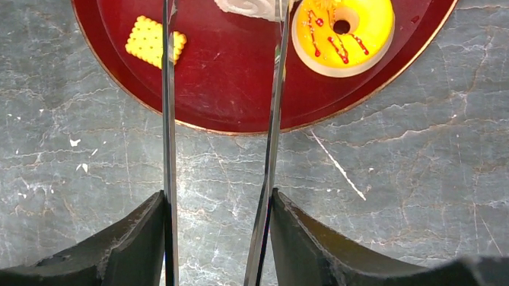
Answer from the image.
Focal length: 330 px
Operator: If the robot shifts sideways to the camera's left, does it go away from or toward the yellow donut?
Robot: away from
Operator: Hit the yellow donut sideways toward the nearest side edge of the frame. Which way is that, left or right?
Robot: right
